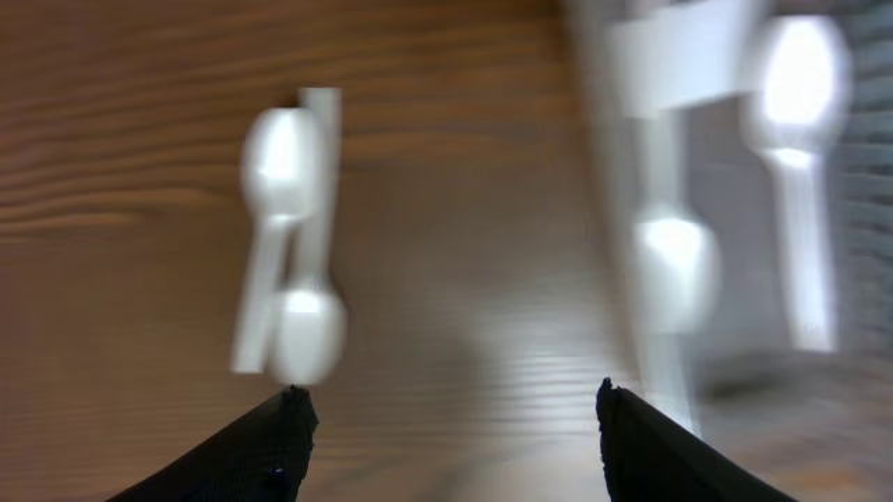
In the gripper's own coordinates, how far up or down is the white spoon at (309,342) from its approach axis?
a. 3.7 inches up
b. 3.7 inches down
b. 3.7 inches down

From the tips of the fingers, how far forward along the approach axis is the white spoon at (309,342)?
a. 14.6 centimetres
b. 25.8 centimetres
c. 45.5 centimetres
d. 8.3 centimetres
a. 14.6 centimetres

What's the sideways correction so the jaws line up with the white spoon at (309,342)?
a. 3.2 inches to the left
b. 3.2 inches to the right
a. 3.2 inches to the left

